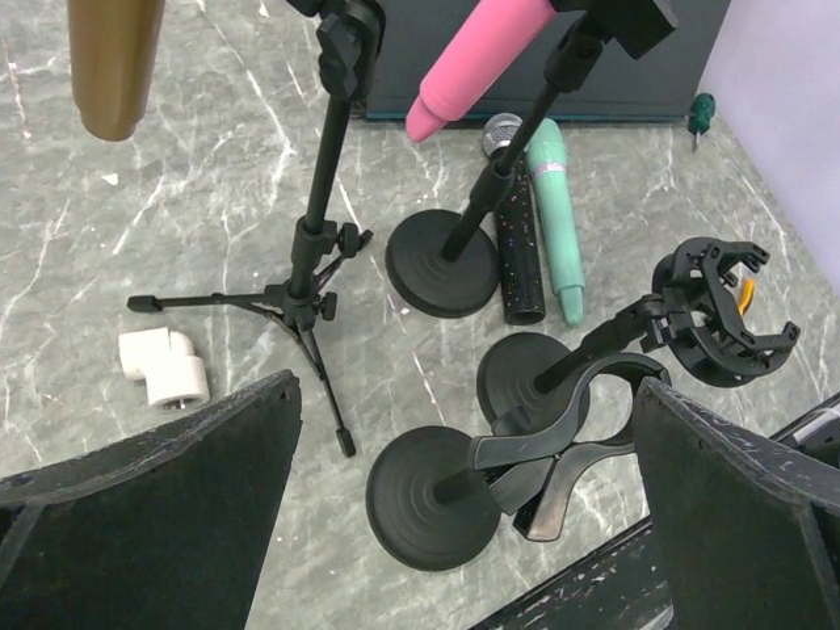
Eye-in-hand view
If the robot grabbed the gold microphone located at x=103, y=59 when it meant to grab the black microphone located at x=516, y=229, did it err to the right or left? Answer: left
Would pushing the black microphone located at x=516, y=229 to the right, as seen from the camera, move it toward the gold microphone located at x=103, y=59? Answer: no
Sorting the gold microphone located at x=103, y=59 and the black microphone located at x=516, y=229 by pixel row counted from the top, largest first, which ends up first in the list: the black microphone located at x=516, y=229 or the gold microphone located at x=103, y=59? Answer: the black microphone
